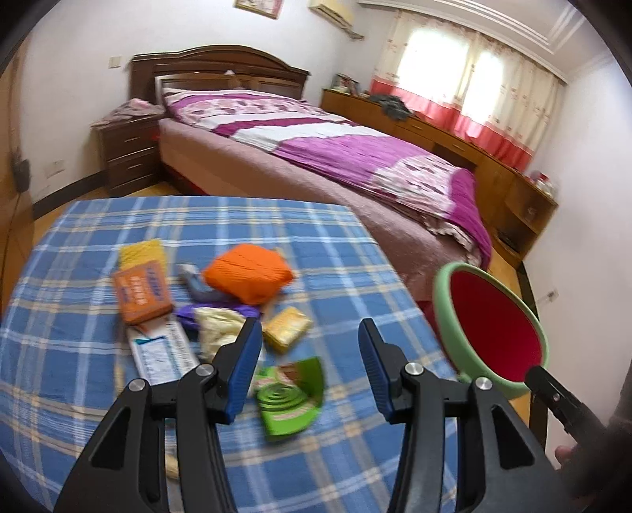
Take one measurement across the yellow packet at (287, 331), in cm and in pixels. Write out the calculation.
Real size ≈ 3.3 cm
Endpoints: (272, 316), (297, 341)
Size in the image = √((297 − 272)² + (341 − 316)²) = 35 px
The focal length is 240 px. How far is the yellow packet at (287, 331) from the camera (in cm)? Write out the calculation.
Depth = focal length × real size ÷ size in the image = 240 × 3.3 ÷ 35 = 22.6 cm
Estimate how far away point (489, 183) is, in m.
2.15
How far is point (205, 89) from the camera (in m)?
1.49
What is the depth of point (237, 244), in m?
0.31
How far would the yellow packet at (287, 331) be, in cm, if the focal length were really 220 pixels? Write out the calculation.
Depth = focal length × real size ÷ size in the image = 220 × 3.3 ÷ 35 = 20.7 cm
